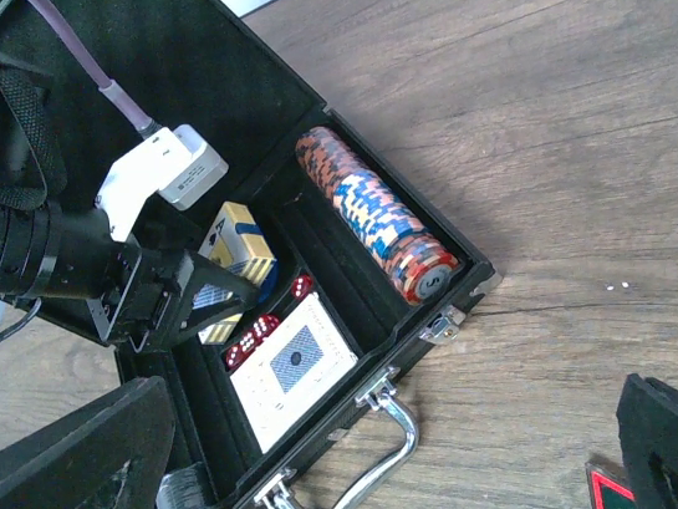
Input: To line the silver-backed card deck up vertically with the silver latch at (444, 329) in the picture, must the silver-backed card deck slide to the left? Format: JSON
Output: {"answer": "no"}
Input: Someone faces the lens and wants the silver latch. Starting from the silver-backed card deck, which way should they reach, their right or left? Format: JSON
Output: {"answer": "left"}
